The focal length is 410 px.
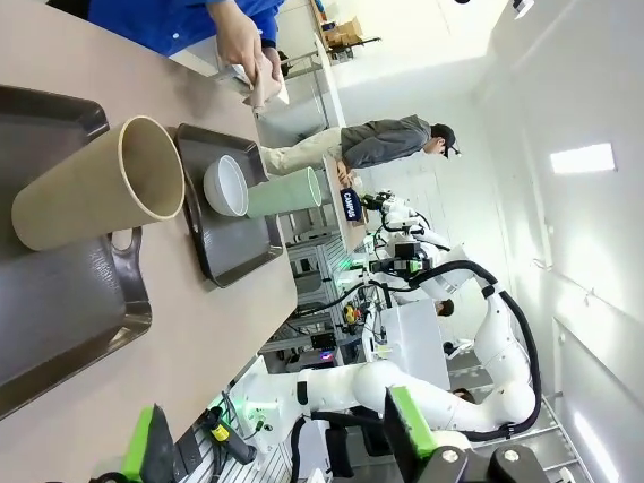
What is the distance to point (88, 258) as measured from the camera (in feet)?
1.342

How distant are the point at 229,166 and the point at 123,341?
41.7 centimetres

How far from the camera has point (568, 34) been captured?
212.3 centimetres

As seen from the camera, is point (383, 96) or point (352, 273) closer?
point (352, 273)

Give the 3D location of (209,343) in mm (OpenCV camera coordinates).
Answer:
(-181, 164, 632)

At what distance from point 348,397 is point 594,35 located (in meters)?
2.410

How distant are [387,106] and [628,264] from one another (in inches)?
122.18

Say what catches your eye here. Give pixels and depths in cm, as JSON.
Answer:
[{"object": "tan cup", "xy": [95, 203], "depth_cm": 27.7}, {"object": "tray", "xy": [37, 322], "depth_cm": 31.8}]

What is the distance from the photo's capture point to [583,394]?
2.948m

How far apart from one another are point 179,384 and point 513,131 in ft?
13.281

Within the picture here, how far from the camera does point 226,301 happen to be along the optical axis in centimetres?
72.7

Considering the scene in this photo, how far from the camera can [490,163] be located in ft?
14.801

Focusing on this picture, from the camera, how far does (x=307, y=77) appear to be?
12.791 ft

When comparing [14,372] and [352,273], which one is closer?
[14,372]

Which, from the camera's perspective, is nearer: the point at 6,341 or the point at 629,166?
the point at 6,341

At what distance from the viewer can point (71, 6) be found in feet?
2.148

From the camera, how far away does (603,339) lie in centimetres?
254.3

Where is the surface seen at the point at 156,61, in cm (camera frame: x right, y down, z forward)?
(-28.9, -32.2, 64.1)
